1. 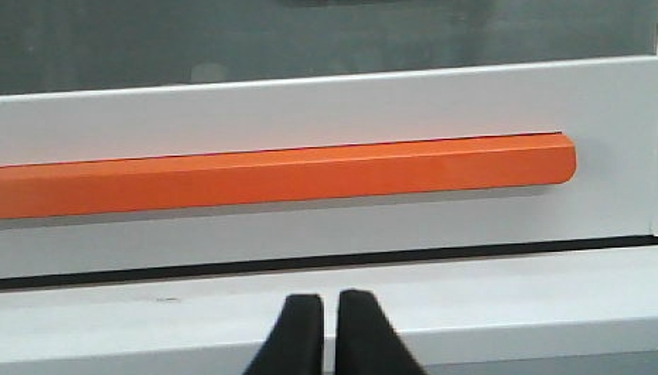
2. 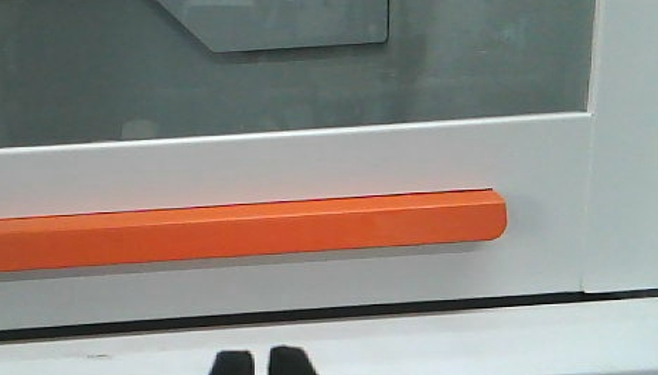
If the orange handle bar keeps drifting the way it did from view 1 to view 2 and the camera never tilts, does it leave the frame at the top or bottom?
Bottom.
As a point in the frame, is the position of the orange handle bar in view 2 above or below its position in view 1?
Below.
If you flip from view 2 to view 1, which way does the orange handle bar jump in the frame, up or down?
Up.
